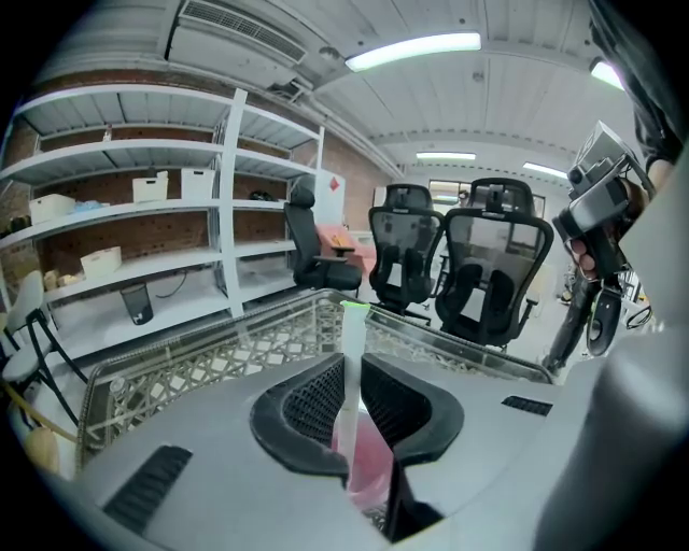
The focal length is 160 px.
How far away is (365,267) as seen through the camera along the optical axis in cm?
169.7

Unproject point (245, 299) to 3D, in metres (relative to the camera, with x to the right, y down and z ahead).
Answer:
(-0.962, 0.229, 1.383)

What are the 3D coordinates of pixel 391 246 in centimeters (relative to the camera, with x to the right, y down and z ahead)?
(30.4, -20.2, 112.5)

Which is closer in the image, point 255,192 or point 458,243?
point 458,243

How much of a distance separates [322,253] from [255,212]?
100.8cm

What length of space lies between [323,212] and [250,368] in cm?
196.6

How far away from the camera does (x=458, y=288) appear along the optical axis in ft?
2.65

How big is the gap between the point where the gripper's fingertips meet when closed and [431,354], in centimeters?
26.2

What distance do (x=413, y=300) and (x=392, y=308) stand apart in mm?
195

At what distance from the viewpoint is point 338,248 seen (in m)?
1.61

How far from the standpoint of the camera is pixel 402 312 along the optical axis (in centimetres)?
128.2

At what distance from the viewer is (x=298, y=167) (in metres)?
1.45

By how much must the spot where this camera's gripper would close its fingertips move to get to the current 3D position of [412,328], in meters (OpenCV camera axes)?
(0.138, 0.068, 0.237)

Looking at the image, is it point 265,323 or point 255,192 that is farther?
point 255,192

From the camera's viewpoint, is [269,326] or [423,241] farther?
[423,241]

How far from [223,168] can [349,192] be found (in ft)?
8.64

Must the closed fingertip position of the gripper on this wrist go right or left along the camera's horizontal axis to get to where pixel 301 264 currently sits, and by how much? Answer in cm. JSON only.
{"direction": "left", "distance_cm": 36.0}

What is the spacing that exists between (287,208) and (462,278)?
1.21 meters

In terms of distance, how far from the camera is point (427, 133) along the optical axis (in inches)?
91.18

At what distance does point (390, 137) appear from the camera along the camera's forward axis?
107.27 inches

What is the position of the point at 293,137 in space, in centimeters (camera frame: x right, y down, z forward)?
(-61.7, -155.7, 146.1)

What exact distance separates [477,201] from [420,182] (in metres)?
4.74

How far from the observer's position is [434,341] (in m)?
0.31

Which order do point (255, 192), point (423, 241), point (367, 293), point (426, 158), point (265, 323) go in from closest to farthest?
point (265, 323), point (423, 241), point (255, 192), point (367, 293), point (426, 158)

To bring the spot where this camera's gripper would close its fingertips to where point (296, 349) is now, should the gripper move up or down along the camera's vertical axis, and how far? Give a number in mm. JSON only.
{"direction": "down", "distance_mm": 82}

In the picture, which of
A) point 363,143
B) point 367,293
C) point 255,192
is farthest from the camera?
point 363,143

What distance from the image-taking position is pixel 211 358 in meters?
0.21
